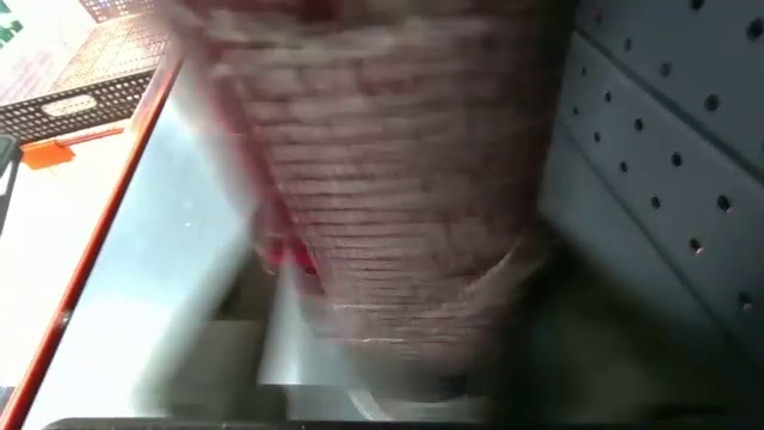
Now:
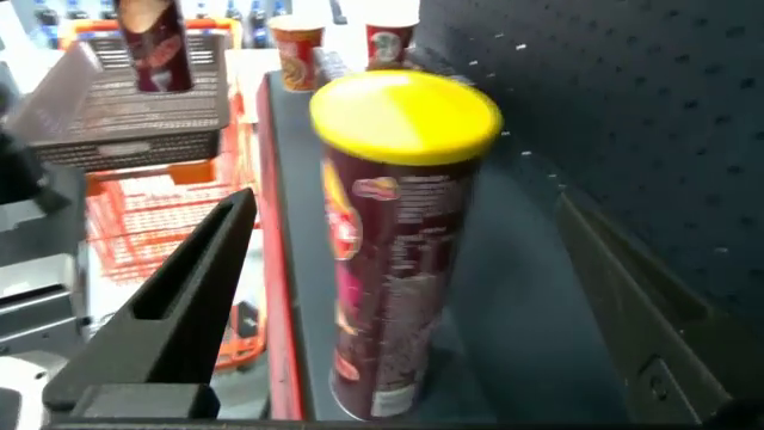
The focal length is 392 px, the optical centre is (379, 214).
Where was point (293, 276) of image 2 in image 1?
[86, 275]
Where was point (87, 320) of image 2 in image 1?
out of view
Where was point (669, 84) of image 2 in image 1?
out of view
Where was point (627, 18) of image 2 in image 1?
out of view
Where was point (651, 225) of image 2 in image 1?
[758, 142]
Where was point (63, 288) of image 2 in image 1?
out of view
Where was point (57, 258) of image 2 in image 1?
out of view
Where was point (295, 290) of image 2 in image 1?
[76, 300]
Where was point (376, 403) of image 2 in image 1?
out of view
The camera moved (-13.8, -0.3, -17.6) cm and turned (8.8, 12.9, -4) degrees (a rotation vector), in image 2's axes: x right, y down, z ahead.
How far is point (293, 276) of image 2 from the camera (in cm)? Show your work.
In image 1: (86, 275)
Lens distortion: small
Without the rotation = (86, 275) rotated by (-8.8, -12.9, 4) degrees = (-107, 332)
Shift in x = -107 − 293 = -400 px
Pixels from centre = -107 − 379 = -486 px
Depth = (focal length × move right − pixels from centre × move ahead) ÷ shift = (392 × (-13.8) − (-486) × (-17.6)) ÷ (-400) = (-5409.6 − 8553.6) ÷ (-400) = -13963.2 ÷ (-400) = 34.9 cm
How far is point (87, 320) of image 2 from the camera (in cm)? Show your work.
In image 1: out of view, so can't triangulate
Depth ≈ 43.2 cm
